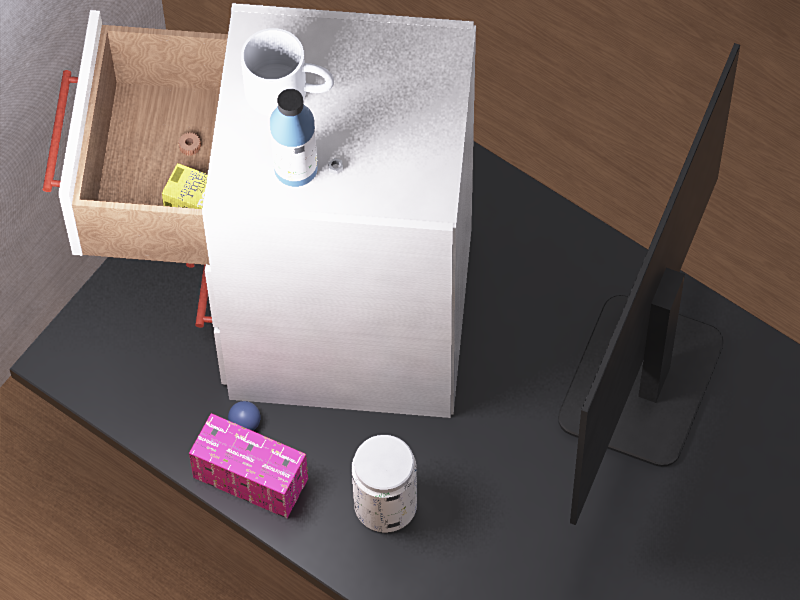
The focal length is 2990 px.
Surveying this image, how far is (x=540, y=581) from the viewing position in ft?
12.671

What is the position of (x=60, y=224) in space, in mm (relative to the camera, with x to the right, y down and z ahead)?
(-527, -117, 4633)

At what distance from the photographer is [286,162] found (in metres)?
3.493

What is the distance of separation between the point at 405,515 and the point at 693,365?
44.9 centimetres

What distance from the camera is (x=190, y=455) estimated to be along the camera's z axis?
386.9 cm

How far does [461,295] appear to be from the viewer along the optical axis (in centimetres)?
391.1

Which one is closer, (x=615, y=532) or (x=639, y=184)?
(x=615, y=532)

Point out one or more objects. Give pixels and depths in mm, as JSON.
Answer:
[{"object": "ball", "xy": [245, 415], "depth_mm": 3930}, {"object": "bottle", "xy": [293, 140], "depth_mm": 3445}]

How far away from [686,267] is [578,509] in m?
1.190

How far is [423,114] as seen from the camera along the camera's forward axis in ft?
11.765

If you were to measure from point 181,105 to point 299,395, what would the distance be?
1.421 ft

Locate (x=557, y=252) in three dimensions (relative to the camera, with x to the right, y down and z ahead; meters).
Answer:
(0.215, -0.065, 4.084)

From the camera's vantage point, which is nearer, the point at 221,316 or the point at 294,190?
the point at 294,190

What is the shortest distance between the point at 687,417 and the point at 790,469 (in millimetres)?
151

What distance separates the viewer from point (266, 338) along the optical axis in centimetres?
381.2

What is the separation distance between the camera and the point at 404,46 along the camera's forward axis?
363.1 centimetres

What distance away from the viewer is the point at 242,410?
393.2 cm

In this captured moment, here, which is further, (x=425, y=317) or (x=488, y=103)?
(x=488, y=103)
